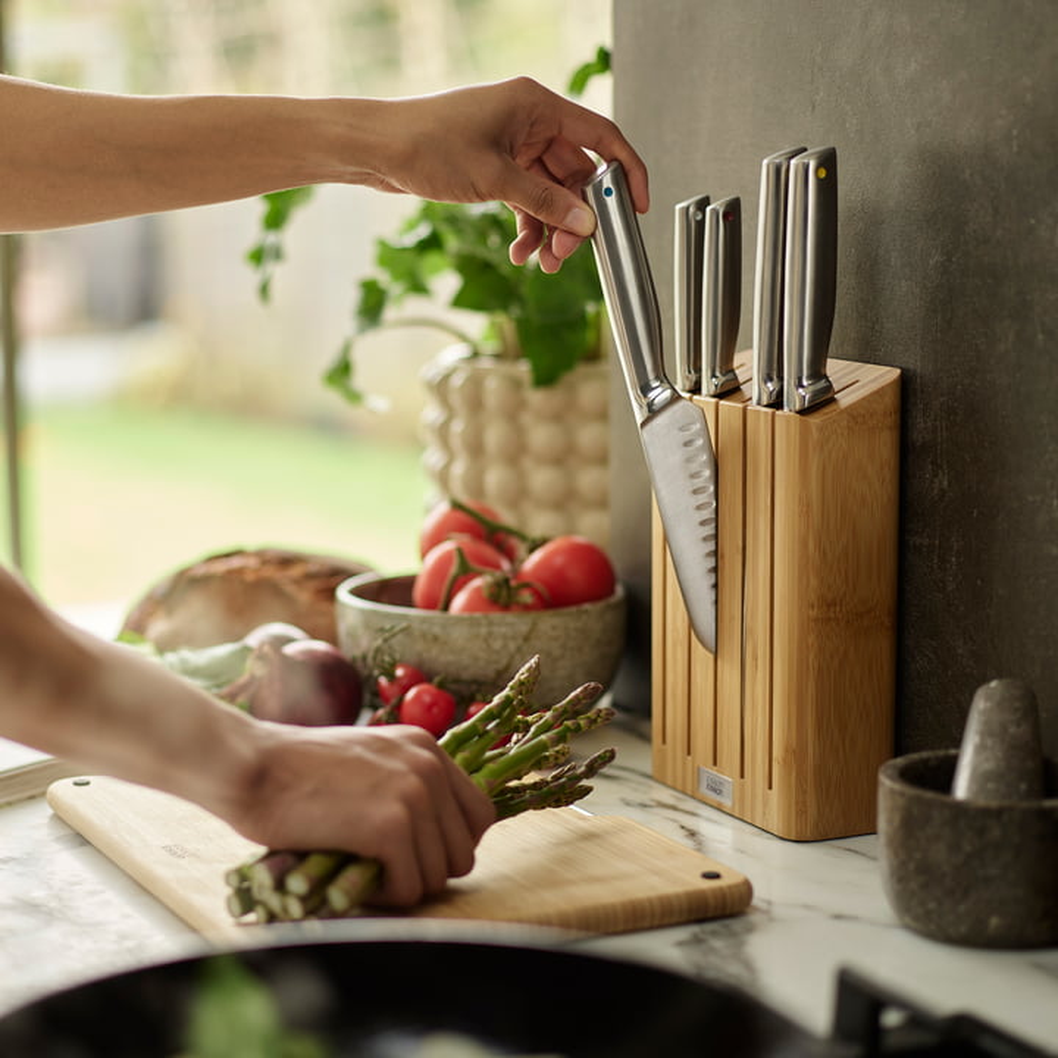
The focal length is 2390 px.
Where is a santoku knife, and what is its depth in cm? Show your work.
Pixel: (659, 400)
Edge pixels: (601, 171), (711, 647)
Apparent span = √((711 - 601)² + (647 - 171)²) = 489 px
Real span ≈ 25.9 cm
Distance = focal length · real span / apparent span = 2390 · 25.9 / 489 = 126.6 cm
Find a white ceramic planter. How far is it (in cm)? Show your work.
Pixel: (520, 441)
Edge pixels: (423, 378), (609, 500)
Apparent span = √((609 - 423)² + (500 - 378)²) = 222 px
Real span ≈ 15.3 cm
Distance = focal length · real span / apparent span = 2390 · 15.3 / 222 = 164.7 cm
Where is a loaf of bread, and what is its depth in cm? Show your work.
Pixel: (240, 598)
Edge pixels: (125, 619), (366, 569)
Apparent span = √((366 - 125)² + (619 - 569)²) = 246 px
Real span ≈ 16.8 cm
Distance = focal length · real span / apparent span = 2390 · 16.8 / 246 = 163.2 cm
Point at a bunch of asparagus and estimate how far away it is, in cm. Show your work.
Pixel: (482, 758)
Edge pixels: (235, 917), (600, 706)
Apparent span = √((600 - 235)² + (917 - 706)²) = 422 px
Real span ≈ 21.5 cm
Distance = focal length · real span / apparent span = 2390 · 21.5 / 422 = 121.8 cm
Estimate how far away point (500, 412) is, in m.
1.647
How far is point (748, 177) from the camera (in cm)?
135.3
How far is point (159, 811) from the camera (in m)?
1.254
